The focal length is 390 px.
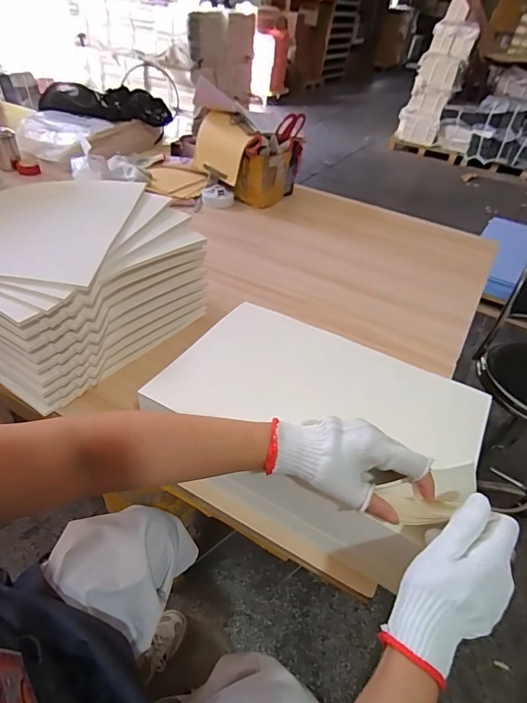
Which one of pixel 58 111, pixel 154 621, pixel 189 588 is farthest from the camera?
pixel 58 111

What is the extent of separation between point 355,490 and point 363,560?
157mm

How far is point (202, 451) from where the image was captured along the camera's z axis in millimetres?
363

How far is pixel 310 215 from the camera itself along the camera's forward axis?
1424 mm

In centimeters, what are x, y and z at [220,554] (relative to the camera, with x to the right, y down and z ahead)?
(-15.8, 74.7, 127.5)

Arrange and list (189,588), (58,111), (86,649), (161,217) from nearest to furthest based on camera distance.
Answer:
1. (86,649)
2. (161,217)
3. (189,588)
4. (58,111)

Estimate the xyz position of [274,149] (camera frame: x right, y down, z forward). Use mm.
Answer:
(21, -575, 1344)

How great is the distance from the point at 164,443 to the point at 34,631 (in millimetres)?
328

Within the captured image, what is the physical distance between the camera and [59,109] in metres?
1.548

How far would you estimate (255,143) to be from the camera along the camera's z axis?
4.331 feet

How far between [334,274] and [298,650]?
1.166m

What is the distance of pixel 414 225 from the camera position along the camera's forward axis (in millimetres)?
1510

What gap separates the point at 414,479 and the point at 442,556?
0.224 ft

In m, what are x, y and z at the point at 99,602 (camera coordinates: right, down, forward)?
(-0.242, 0.373, 0.486)

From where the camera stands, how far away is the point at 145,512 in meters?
0.604

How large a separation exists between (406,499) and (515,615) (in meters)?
1.651

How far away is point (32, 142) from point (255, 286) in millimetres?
1071

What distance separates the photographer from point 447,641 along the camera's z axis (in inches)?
11.22

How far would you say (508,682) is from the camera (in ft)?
4.037

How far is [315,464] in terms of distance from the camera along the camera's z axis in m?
0.363

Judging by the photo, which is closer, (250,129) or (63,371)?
(63,371)

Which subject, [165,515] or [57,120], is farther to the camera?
[57,120]

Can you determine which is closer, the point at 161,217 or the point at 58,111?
the point at 161,217
